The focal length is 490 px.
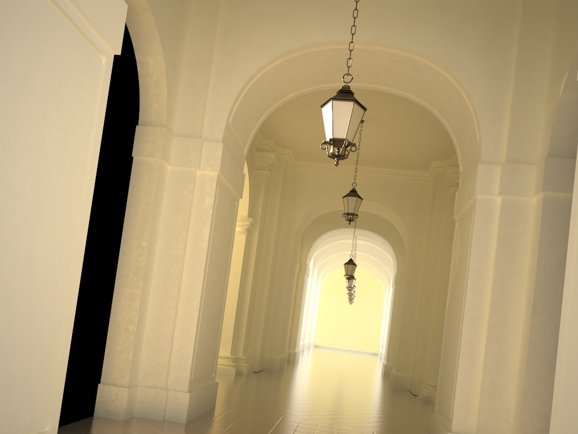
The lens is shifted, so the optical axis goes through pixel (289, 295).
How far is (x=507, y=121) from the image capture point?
21.7 feet

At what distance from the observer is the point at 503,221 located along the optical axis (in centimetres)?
645

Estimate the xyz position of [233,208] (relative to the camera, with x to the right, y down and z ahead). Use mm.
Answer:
(-918, -1446, 8158)

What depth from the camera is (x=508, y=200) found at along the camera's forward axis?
6457 mm

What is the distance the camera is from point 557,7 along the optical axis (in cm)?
642

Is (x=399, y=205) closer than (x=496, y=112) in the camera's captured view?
No

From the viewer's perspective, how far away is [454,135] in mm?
7984

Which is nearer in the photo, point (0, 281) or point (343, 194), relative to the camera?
point (0, 281)

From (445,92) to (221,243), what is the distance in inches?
159

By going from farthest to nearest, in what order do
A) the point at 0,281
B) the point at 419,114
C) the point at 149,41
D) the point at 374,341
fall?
1. the point at 374,341
2. the point at 419,114
3. the point at 149,41
4. the point at 0,281

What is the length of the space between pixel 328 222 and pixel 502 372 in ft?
46.8

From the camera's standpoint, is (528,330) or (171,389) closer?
(528,330)

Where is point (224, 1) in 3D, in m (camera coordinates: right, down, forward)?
(-0.95, -4.32, 7.27)

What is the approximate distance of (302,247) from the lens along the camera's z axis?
789 inches

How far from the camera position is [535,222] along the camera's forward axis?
6274mm

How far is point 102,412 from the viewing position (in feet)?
21.7

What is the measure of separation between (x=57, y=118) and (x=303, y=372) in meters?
13.7

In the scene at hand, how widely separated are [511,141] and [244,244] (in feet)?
26.9

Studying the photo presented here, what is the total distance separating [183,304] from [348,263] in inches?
458

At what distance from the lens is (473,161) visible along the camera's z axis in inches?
279

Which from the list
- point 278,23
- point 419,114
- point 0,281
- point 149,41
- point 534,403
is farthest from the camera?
point 419,114

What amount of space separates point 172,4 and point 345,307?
36016 millimetres

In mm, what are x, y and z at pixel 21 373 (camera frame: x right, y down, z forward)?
(-1820, 529, 3359)
